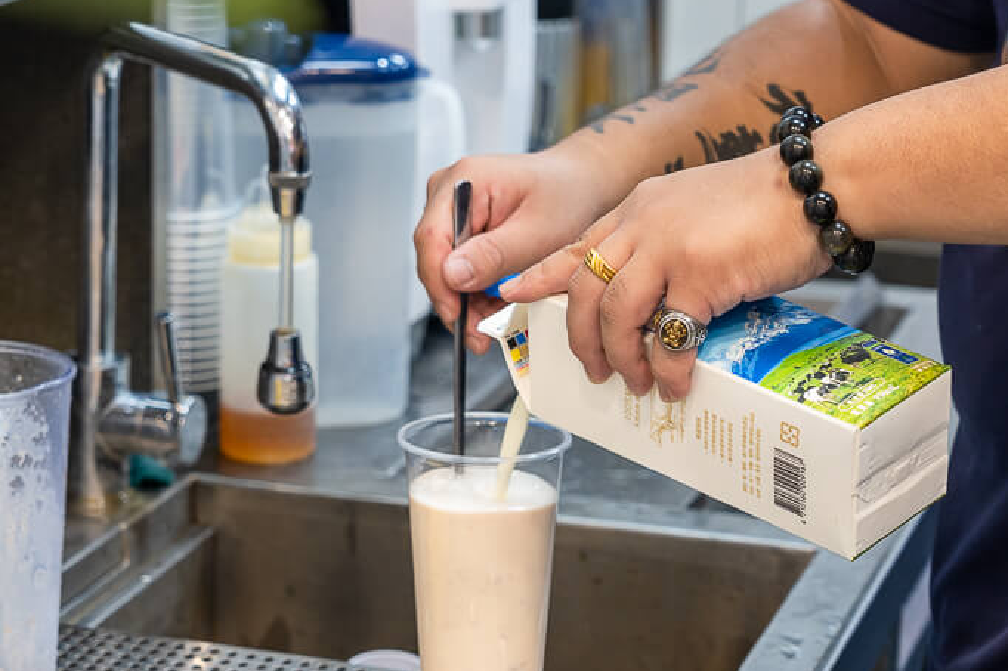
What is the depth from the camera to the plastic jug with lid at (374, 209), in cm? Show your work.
Edge pixels: (360, 38), (394, 421)
Physical size across the view ~ 27.7 cm
Apparent size = sqrt((394 - 360)**2 + (421 - 38)**2) = 385 px
Focal length ~ 3180 px
Depth = focal length * physical size / apparent size = 3180 * 27.7 / 385 = 228.8 cm
